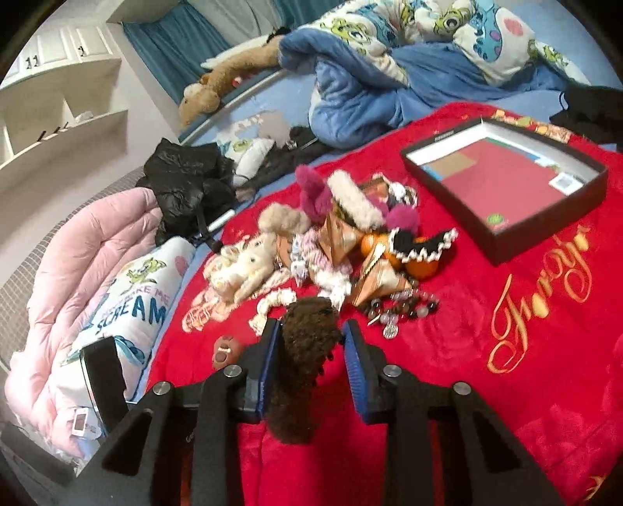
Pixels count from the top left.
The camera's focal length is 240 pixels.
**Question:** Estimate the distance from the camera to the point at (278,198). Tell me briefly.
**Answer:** 66.5 cm.

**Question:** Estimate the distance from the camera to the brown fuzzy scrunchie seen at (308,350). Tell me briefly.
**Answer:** 10.8 cm.

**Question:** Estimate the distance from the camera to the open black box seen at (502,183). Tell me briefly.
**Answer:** 22.6 cm.

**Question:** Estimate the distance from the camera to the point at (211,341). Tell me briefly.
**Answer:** 31.6 cm.

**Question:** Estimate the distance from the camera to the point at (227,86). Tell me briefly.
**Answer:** 102.8 cm.

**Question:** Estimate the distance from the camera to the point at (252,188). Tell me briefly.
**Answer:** 99.7 cm.

